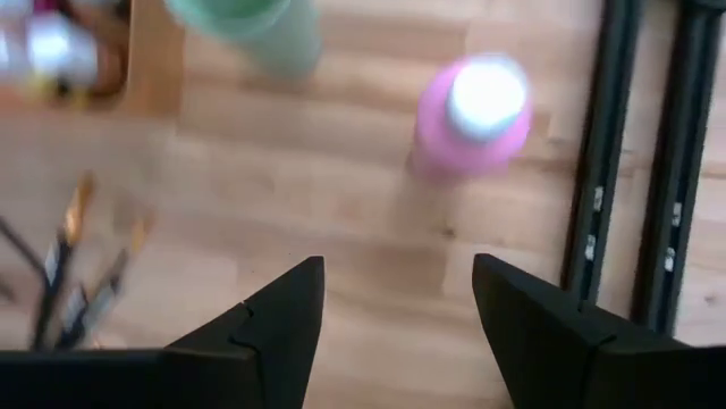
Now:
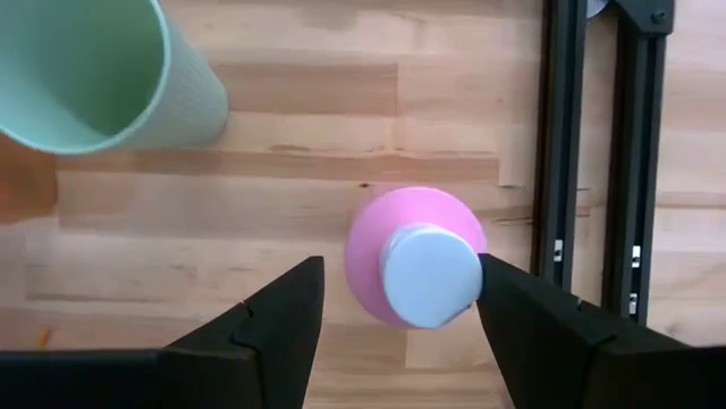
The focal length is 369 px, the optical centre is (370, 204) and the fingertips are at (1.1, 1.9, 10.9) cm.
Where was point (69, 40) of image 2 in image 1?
out of view
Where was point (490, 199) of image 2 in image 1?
[538, 149]
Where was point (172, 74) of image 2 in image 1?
out of view
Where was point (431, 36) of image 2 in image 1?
[500, 3]
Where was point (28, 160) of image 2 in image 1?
[165, 71]
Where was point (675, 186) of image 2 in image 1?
[722, 158]
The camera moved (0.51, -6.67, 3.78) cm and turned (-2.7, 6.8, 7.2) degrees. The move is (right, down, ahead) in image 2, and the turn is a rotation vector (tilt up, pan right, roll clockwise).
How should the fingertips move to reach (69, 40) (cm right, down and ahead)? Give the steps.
Same point in image 1: out of view, so can't triangulate
Estimated depth: about 17.9 cm
Right of the camera: about -14.8 cm
Down from the camera: about -8.0 cm
From the fingertips = (right, down, depth) - fingertips = (-14.8, -8.0, 17.9) - (1.1, 1.9, 10.9) = (-15.9, -9.9, 7.0) cm
Between the fingers? no
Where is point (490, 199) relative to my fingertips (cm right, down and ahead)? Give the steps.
Same point in image 1: (538, 149)
Lens distortion: small
Without the rotation = (538, 149) rotated by (2.7, -6.8, -7.2) degrees = (480, 117)
Disparity in y = 117 - 199 = -82 px
Pixels from centre = 117 - 204 = -87 px
Depth = (focal length * move down - pixels from centre * move ahead) / disparity = (369 * (-6.67) - (-87) * 3.78) / (-82) = (-2461.23 - (-328.86)) / (-82) = -2132.37 / (-82) = 26.0 cm
Right of the camera = (x - centre x) * depth / focal length = (490 - 370) * 26.0 / 369 = 8.5 cm
Down from the camera = (y - centre y) * depth / focal length = (199 - 204) * 26.0 / 369 = -0.4 cm
From the fingertips = (right, down, depth) - fingertips = (8.5, -0.4, 26.0) - (1.1, 1.9, 10.9) = (7.4, -2.3, 15.1) cm
Between the fingers? no
